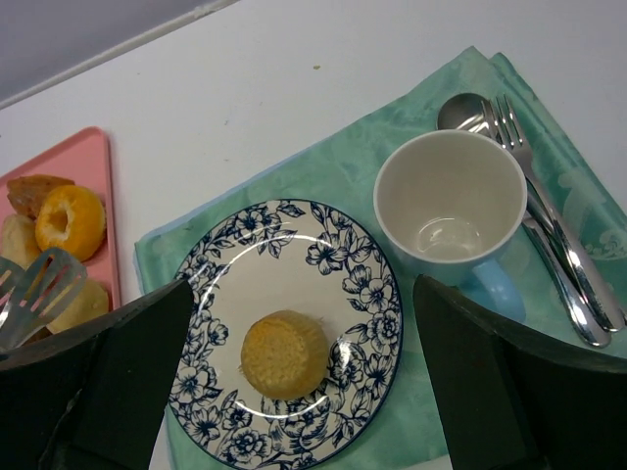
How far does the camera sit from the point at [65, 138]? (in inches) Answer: 21.0
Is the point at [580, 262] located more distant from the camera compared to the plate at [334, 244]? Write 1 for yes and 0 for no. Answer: 0
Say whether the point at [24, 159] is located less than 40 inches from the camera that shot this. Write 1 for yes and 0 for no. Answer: 1
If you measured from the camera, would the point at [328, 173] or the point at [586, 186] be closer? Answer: point at [586, 186]
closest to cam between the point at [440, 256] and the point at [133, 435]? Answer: point at [133, 435]
